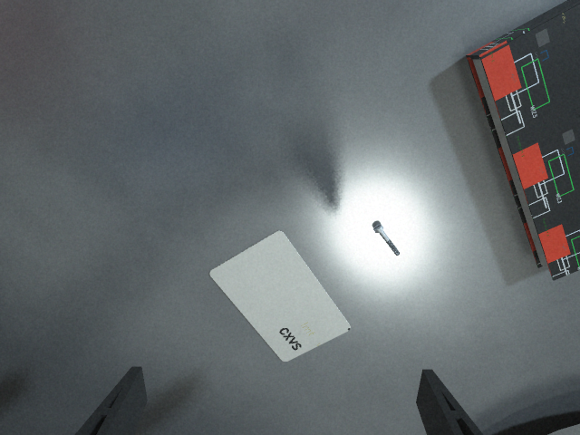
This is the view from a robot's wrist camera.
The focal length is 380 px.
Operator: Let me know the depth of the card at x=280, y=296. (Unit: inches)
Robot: Approximately 9.4 in
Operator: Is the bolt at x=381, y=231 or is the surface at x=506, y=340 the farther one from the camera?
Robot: The surface at x=506, y=340
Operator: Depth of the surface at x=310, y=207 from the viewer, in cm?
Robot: Approximately 21.7 cm
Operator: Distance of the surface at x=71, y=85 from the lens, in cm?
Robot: Approximately 19.1 cm
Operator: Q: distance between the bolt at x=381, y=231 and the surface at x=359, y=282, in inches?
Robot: Approximately 1.5 in
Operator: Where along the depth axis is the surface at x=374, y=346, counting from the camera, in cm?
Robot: Approximately 25.6 cm
